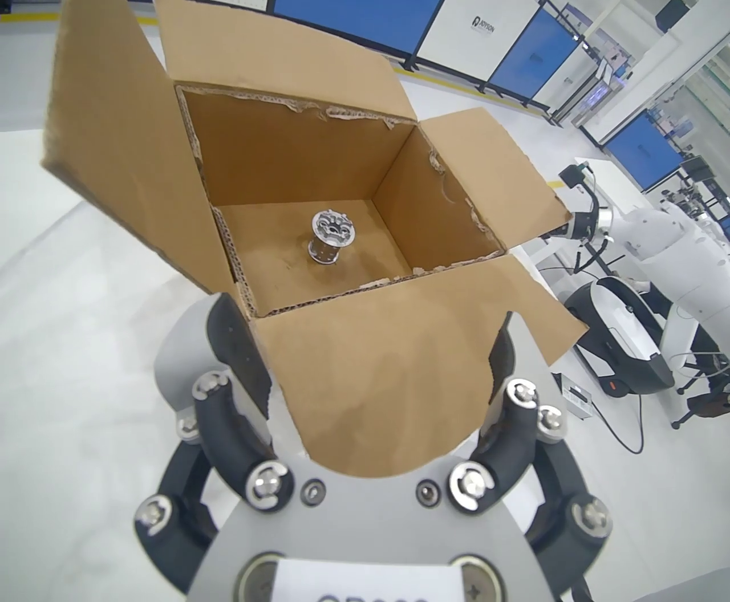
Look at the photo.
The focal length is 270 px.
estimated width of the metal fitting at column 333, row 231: 52 mm
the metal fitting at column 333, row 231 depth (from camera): 354 mm
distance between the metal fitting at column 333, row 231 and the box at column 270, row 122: 138 mm
